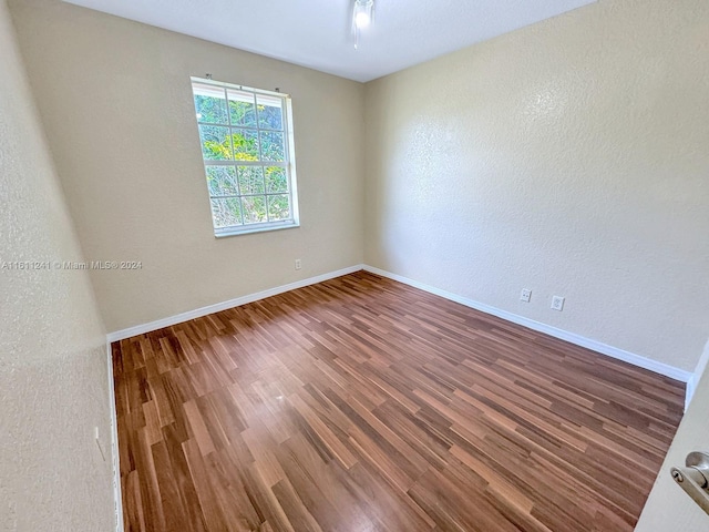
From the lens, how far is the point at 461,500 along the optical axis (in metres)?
1.24

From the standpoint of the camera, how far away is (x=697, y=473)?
41 cm

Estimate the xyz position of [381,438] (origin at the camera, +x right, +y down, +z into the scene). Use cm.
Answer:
(15, 92, 153)

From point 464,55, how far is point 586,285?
2240 millimetres

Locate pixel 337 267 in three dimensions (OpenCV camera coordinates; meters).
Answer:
(-0.24, 0.02, 3.94)

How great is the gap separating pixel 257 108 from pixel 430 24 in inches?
68.4

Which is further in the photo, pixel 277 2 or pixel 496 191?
pixel 496 191

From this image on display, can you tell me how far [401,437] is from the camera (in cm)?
154

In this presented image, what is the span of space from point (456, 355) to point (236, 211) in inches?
99.1

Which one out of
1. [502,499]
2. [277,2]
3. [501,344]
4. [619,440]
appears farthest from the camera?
[501,344]

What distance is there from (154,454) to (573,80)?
11.6 feet

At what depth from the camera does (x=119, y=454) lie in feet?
4.68

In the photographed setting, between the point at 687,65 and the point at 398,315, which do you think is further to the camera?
the point at 398,315

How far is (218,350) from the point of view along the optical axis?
229cm

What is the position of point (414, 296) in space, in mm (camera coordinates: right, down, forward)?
(701, 354, 3314)

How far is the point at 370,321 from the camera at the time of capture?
2.74 meters

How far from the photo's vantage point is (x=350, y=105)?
349 cm

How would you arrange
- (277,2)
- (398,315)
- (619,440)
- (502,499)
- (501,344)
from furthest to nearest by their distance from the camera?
(398,315), (501,344), (277,2), (619,440), (502,499)

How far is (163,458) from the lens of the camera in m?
1.42

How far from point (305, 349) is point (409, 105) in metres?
2.75

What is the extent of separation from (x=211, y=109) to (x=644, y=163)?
341 cm

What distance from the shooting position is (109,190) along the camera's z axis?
220 centimetres

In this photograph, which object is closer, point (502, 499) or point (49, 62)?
point (502, 499)
